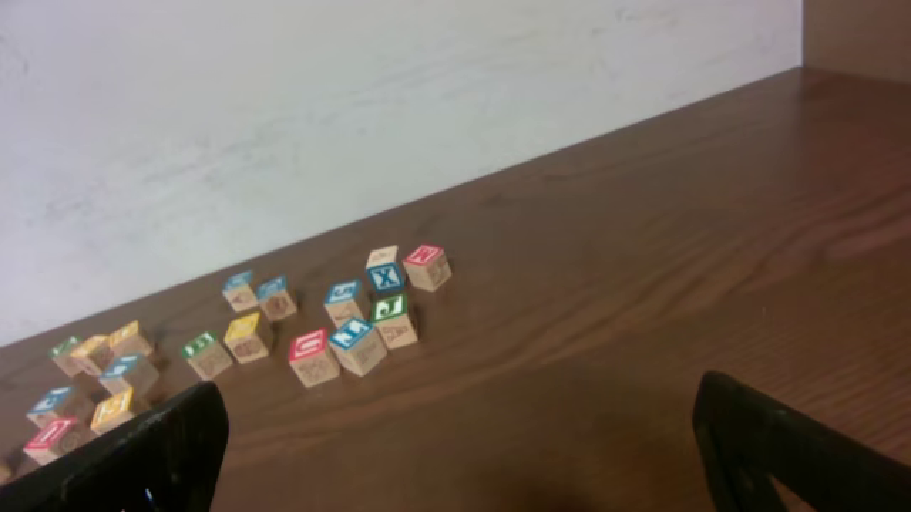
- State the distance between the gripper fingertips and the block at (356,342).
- 27.0cm
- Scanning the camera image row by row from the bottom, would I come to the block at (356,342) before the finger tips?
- no
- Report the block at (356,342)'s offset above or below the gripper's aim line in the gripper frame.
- 13.7cm down
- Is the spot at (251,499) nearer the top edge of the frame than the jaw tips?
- no
